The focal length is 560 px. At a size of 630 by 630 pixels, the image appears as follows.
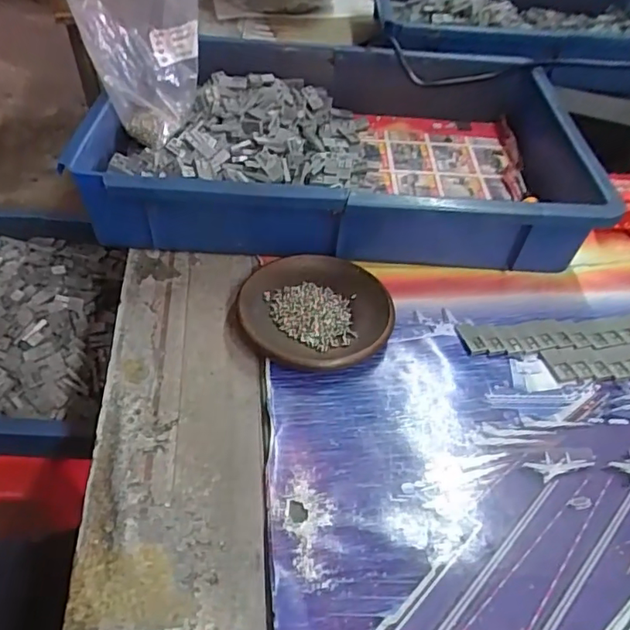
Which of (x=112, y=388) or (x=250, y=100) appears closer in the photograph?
(x=112, y=388)

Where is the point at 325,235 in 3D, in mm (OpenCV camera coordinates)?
(8, -63, 443)

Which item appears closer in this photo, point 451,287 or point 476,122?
point 451,287

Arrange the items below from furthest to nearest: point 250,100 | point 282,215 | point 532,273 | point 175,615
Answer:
point 250,100 > point 532,273 > point 282,215 > point 175,615

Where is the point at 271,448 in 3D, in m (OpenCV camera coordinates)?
(-0.027, 0.083, 0.344)

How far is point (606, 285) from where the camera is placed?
0.48 metres

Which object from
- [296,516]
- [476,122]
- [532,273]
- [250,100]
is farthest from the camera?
[476,122]

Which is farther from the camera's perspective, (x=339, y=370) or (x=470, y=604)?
(x=339, y=370)

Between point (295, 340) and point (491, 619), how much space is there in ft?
0.68

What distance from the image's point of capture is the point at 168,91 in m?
0.52

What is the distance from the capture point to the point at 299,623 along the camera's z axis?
27.6 cm

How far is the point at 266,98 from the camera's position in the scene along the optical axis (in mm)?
577

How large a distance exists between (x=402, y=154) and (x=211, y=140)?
0.687 ft

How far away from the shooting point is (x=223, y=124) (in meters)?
0.53

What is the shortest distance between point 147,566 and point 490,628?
18.0 cm

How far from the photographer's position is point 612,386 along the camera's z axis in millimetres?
396

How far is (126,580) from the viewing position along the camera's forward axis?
28.9 centimetres

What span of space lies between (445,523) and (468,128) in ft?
1.56

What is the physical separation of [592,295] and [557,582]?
25.2 cm

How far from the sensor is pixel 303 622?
0.28m

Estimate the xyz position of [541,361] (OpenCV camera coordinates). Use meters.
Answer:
(0.166, 0.034, 0.408)

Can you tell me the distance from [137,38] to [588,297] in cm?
44.3

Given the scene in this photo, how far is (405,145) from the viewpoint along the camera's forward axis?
0.61 meters
